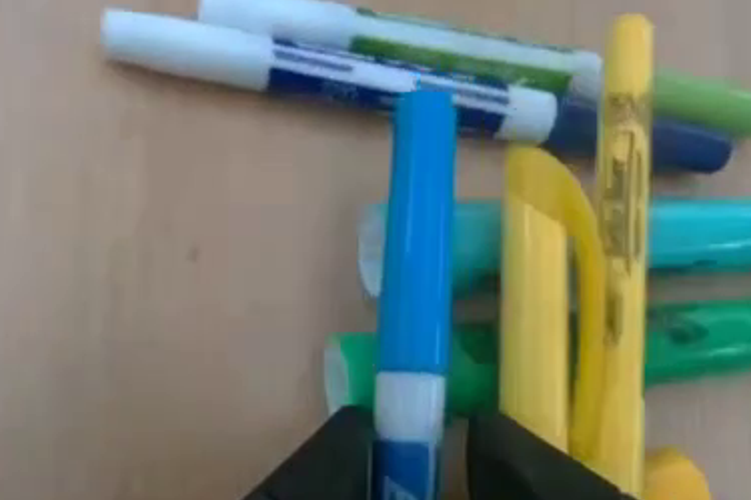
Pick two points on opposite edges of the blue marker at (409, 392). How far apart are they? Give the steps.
Physical size ~ 1.1 cm
Edge pixels: (376, 391), (446, 395)
Size in the image = sqrt((446 - 376)**2 + (395 - 391)**2) = 70 px
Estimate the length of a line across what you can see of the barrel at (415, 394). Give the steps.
Physical size ~ 1.1 cm
Edge pixels: (376, 392), (446, 396)
Size in the image = sqrt((446 - 376)**2 + (396 - 392)**2) = 70 px
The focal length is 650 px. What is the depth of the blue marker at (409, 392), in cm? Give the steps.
Depth = focal length * physical size / size in the image = 650 * 1.1 / 70 = 10.2 cm
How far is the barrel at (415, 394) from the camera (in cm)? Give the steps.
Depth = focal length * physical size / size in the image = 650 * 1.1 / 70 = 10.2 cm
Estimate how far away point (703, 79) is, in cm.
16.2
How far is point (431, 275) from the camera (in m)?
0.104
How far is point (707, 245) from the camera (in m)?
0.136
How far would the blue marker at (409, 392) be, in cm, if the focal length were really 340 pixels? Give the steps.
Depth = focal length * physical size / size in the image = 340 * 1.1 / 70 = 5.3 cm
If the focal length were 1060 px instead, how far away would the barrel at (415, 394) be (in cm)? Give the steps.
Depth = focal length * physical size / size in the image = 1060 * 1.1 / 70 = 16.7 cm
